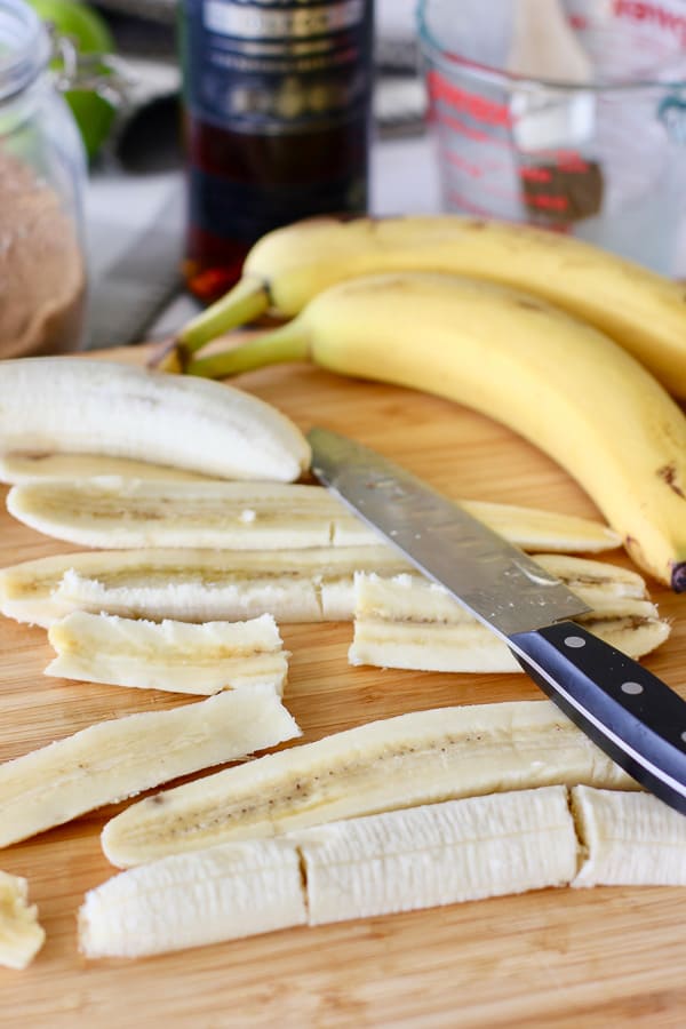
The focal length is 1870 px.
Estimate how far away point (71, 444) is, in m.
0.62
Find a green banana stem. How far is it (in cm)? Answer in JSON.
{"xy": [256, 352], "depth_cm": 67.5}
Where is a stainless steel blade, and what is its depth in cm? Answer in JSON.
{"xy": [443, 539], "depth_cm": 59.2}
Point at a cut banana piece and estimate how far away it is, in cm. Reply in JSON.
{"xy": [367, 779], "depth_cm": 51.7}
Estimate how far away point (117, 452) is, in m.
0.62
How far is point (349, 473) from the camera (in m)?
0.62
